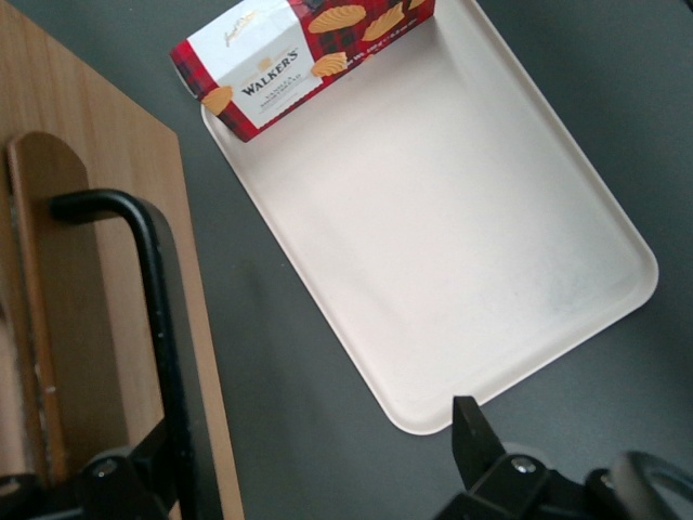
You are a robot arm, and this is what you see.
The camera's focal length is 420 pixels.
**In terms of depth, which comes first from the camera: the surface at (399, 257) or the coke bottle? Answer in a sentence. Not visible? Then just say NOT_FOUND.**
NOT_FOUND

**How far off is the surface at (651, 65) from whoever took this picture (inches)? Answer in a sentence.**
It's roughly 14.4 in from the lens.

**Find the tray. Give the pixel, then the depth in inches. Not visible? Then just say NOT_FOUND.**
(455, 217), 14.8 in

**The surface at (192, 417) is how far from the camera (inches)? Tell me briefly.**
Looks like 4.6 in.

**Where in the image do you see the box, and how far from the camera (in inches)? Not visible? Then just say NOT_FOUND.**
(292, 54), 12.7 in

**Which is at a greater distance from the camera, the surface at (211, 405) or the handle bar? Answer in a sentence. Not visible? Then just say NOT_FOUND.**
The more distant is the surface at (211, 405).

